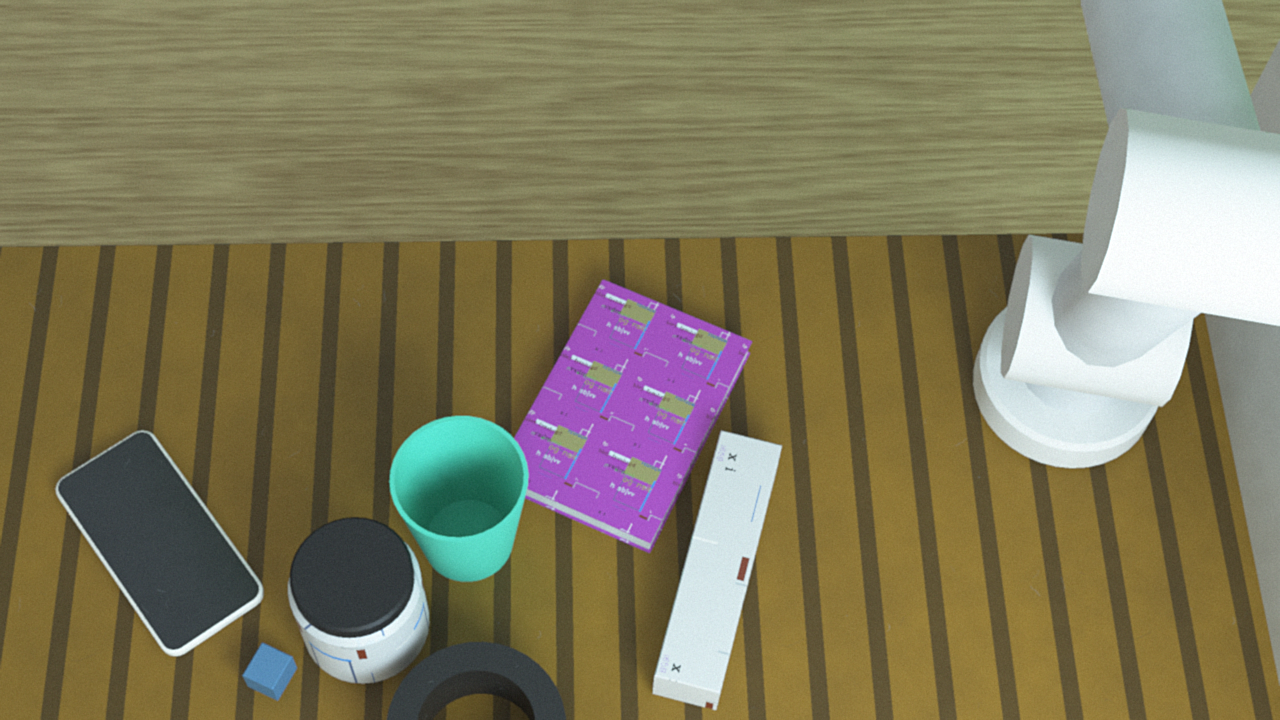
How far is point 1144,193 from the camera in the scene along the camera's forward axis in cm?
94.0

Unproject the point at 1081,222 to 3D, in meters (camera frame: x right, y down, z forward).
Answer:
(0.542, -0.169, 2.275)

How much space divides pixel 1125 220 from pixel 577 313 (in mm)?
528

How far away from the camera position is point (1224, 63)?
1013mm

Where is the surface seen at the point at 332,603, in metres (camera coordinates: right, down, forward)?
(-0.193, 0.153, 1.164)

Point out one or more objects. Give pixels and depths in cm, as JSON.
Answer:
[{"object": "jar", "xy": [358, 600], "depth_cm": 116.5}, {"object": "box", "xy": [717, 571], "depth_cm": 124.4}]

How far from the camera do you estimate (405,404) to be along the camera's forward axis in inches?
52.77

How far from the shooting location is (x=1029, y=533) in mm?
1304

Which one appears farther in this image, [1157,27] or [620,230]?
[620,230]

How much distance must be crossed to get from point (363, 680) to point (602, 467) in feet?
0.723

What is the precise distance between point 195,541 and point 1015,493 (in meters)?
0.576

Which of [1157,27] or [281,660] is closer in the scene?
[1157,27]

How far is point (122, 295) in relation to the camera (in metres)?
1.378

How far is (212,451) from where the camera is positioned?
1.319m

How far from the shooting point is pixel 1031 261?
1237 mm

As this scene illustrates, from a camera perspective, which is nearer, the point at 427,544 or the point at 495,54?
the point at 427,544

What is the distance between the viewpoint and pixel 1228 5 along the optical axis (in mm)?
2443

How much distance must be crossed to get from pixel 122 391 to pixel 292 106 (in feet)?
3.440
